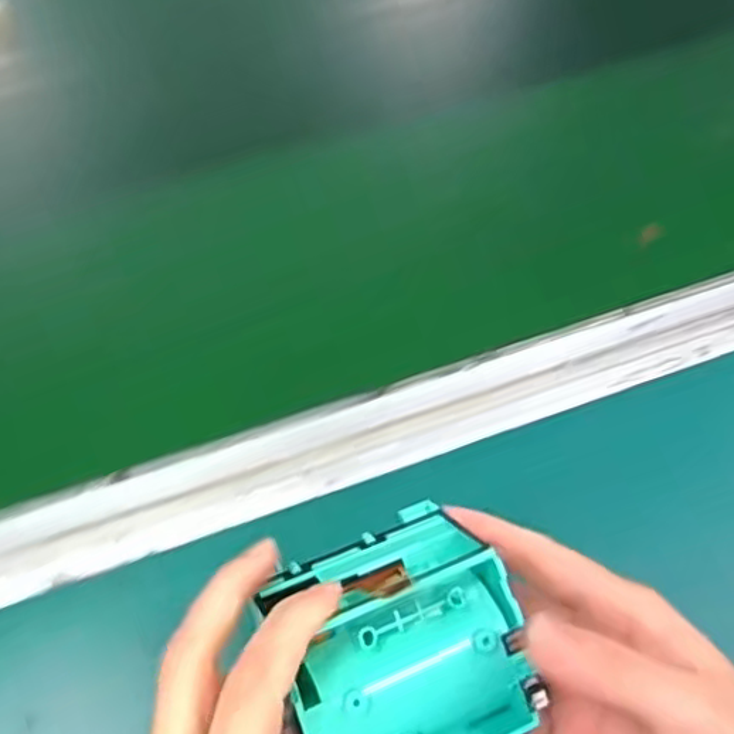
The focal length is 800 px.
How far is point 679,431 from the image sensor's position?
0.46m

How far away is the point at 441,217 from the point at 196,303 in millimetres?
285

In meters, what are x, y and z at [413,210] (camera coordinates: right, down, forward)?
(0.049, -0.173, 0.851)

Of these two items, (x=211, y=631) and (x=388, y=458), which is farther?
(x=388, y=458)

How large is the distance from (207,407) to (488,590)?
66.4 centimetres

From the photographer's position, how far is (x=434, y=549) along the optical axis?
27.1 cm

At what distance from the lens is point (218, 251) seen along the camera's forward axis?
88.0 cm

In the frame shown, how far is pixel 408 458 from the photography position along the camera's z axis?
0.40 m

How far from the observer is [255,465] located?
0.39 m

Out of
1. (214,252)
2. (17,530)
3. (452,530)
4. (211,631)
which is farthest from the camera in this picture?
(214,252)

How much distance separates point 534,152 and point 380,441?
54.68 inches

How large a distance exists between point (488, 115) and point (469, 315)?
90.3 centimetres

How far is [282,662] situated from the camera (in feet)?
0.73

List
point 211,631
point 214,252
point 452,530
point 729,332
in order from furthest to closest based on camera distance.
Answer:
1. point 214,252
2. point 729,332
3. point 452,530
4. point 211,631

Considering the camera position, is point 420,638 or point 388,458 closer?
point 420,638

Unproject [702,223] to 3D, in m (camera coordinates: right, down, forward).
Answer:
(0.292, -0.130, 0.691)

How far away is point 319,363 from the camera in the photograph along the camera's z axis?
898mm

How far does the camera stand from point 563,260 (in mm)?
796

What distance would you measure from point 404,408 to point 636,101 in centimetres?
137.1

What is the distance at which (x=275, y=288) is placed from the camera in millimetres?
890

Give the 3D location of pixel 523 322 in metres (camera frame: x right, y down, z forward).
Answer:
(0.163, -0.052, 0.835)

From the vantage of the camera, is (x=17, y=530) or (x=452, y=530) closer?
(x=452, y=530)

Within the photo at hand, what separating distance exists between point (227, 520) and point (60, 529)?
0.07m
